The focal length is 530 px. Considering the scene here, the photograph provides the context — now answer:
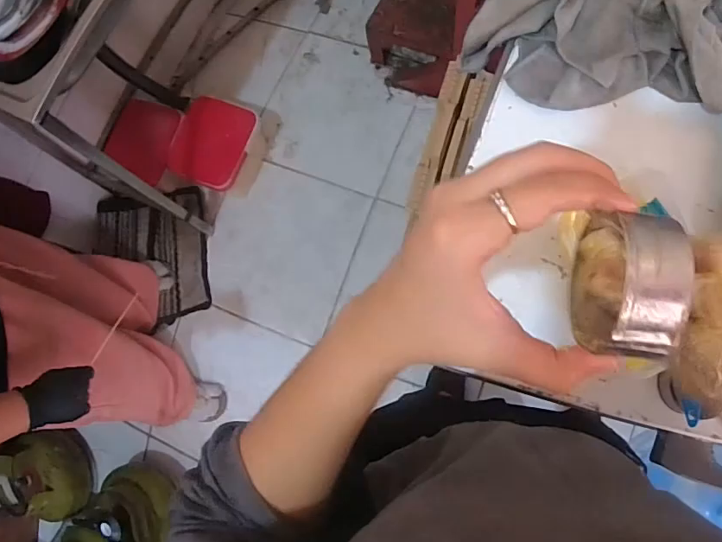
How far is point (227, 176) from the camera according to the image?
4.045 ft

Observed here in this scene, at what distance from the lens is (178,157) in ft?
4.111

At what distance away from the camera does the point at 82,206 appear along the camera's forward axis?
132.6 cm

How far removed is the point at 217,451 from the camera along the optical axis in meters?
0.301

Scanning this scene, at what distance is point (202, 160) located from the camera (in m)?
1.239

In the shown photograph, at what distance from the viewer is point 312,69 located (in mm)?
1412

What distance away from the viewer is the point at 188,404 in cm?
124.0

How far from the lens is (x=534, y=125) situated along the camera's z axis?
459 mm

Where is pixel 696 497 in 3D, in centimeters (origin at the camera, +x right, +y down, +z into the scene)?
(53.9, 39.7, 70.6)

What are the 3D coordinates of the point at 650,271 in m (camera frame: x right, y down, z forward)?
(0.105, 0.000, 0.173)

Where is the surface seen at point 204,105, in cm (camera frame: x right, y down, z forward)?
(-41.5, -39.8, 125.6)

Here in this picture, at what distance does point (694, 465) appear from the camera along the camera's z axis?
40.6cm
